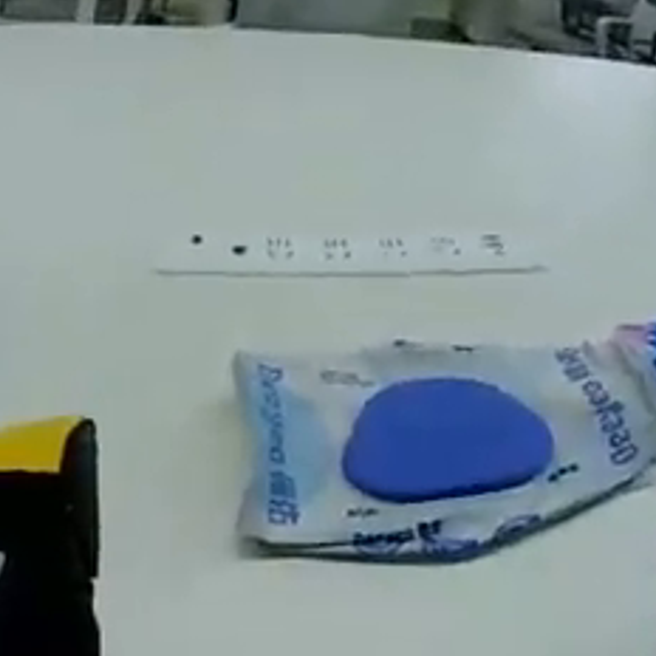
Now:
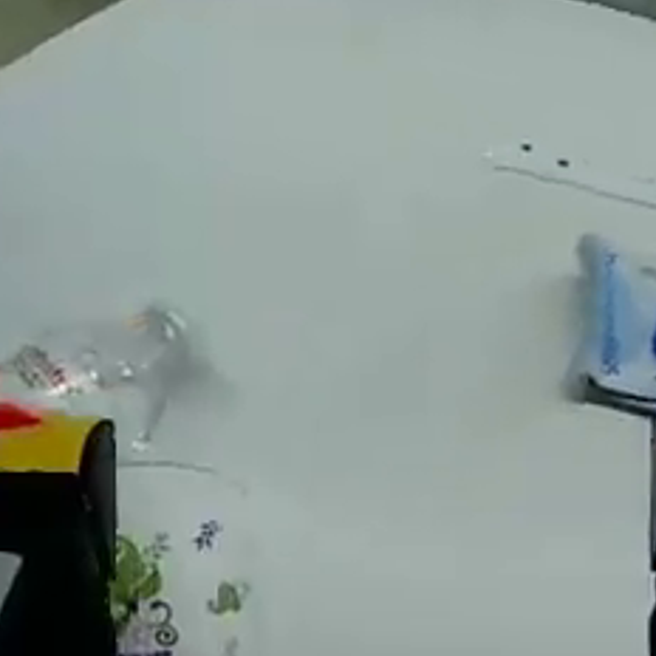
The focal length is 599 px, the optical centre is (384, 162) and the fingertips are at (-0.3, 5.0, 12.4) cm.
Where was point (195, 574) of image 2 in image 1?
out of view
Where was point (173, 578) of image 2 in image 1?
out of view
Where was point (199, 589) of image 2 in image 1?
out of view
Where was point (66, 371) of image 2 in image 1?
out of view
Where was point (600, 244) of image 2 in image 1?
[256, 363]
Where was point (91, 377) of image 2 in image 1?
out of view
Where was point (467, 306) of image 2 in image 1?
[120, 462]
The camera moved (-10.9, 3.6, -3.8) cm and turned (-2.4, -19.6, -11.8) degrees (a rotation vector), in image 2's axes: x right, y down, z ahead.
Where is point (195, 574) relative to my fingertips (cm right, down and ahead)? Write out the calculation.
Same point in image 1: out of view, so can't triangulate
Depth by eye ≈ 13.6 cm
Right of the camera ≈ -5.5 cm
Down from the camera ≈ 11.9 cm
Offset = (right, down, depth) − fingertips = (-5.5, 11.9, 13.6) − (-0.3, 5.0, 12.4) = (-5.2, 6.9, 1.2) cm
Would the fingertips close on that exact spot? no
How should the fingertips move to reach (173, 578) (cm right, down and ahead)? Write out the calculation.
Same point in image 1: out of view, so can't triangulate
Depth by eye ≈ 13.2 cm
Right of the camera ≈ -6.0 cm
Down from the camera ≈ 11.8 cm
Offset = (right, down, depth) − fingertips = (-6.0, 11.8, 13.2) − (-0.3, 5.0, 12.4) = (-5.7, 6.8, 0.8) cm
Would the fingertips close on that exact spot? no
